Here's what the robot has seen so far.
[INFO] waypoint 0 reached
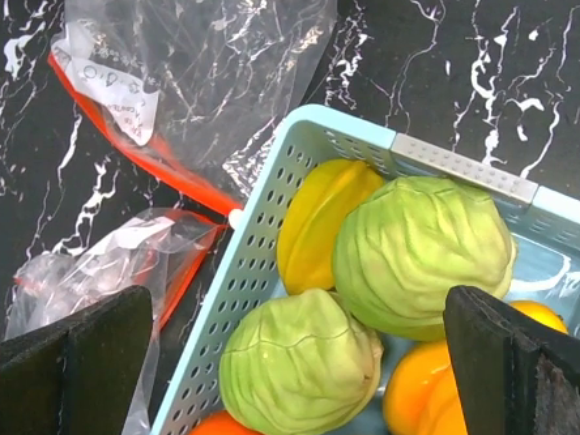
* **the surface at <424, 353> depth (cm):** 29.0
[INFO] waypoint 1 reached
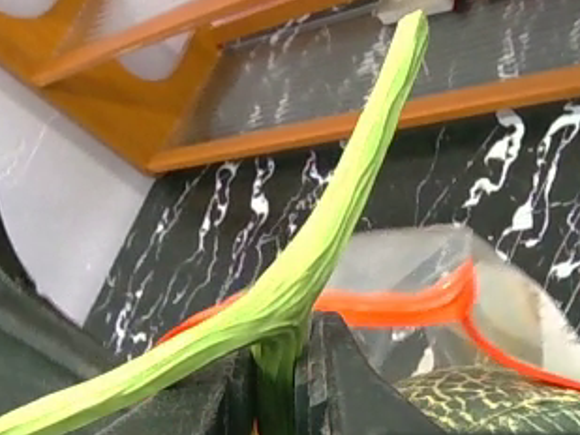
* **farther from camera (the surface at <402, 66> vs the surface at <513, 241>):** surface at <513, 241>
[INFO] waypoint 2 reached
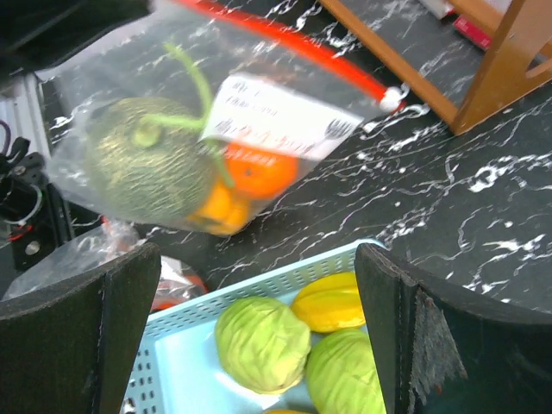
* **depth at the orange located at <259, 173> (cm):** 28.9
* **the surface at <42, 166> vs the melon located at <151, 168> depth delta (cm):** 26.0
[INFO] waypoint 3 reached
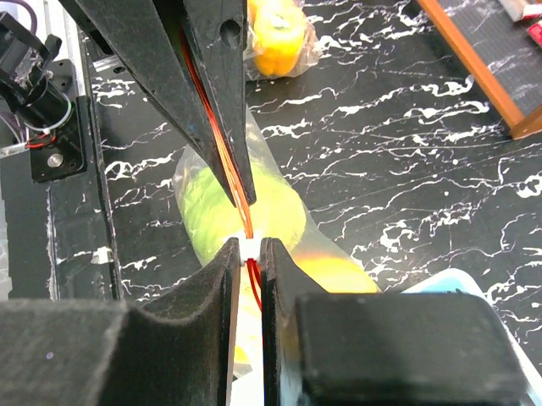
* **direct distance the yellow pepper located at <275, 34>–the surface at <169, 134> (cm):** 19.0
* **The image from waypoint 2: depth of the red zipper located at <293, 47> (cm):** 22.7
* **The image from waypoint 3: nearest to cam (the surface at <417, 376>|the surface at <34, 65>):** surface at <417, 376>
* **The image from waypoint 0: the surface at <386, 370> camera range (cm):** 34.2
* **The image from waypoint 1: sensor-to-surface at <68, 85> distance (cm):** 67.2
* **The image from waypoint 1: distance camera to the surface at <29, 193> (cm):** 69.7
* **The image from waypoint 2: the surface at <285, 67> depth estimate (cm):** 23.1
